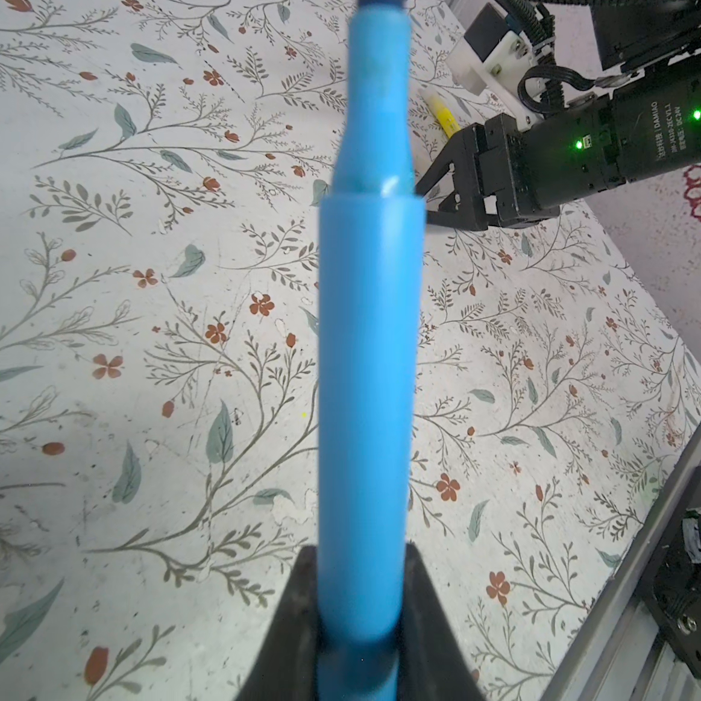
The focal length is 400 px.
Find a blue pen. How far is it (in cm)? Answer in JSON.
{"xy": [373, 217], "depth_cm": 5.1}
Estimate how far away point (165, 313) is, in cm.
23.4
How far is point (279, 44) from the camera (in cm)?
40.0
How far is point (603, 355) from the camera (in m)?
0.438
